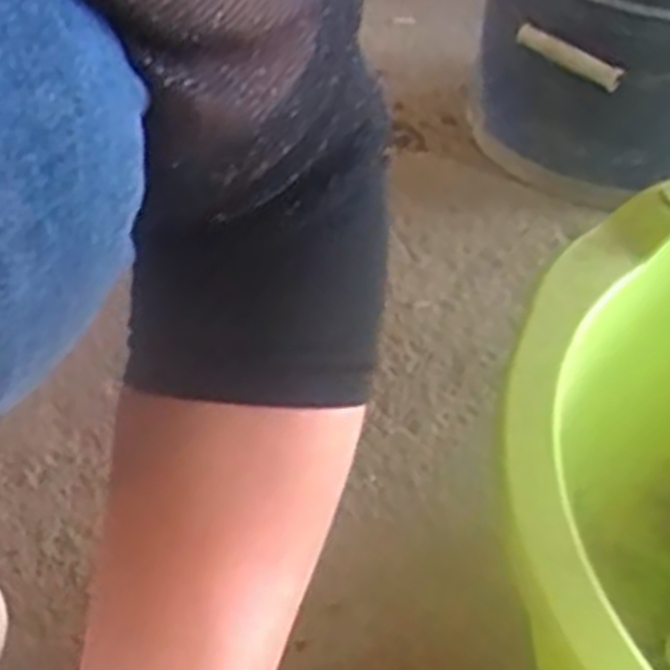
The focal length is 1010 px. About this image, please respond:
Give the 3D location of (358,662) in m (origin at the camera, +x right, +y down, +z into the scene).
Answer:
(0.011, 0.160, 0.485)

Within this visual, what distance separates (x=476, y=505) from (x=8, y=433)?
0.269 meters

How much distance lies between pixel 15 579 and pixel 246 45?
367 millimetres

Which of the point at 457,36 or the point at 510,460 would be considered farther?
the point at 457,36

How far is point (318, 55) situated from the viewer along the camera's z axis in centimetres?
23.3

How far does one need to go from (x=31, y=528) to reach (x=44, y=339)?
1.192 ft

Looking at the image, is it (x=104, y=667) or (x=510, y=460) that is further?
(x=510, y=460)

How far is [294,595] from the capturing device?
0.985 feet

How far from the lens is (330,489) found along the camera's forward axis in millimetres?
305

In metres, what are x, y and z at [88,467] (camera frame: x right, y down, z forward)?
(-0.138, 0.074, 0.556)

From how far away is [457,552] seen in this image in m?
0.548

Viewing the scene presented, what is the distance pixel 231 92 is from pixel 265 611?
15.1 cm

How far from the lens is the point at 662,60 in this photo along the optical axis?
2.397 ft

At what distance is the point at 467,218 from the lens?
0.786m

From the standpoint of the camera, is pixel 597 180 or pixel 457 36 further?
pixel 457 36

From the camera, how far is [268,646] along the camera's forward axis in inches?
11.43

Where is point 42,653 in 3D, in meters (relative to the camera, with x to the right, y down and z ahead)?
(-0.141, 0.153, 0.470)

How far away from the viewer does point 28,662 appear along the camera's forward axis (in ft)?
1.530

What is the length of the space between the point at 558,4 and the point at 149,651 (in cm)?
60.5

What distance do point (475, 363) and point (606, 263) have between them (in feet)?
0.718

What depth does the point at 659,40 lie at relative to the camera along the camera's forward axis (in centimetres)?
72.2

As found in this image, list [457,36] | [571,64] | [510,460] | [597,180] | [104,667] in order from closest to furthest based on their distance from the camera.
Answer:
[104,667]
[510,460]
[571,64]
[597,180]
[457,36]

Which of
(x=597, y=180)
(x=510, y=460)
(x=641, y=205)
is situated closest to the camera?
(x=510, y=460)
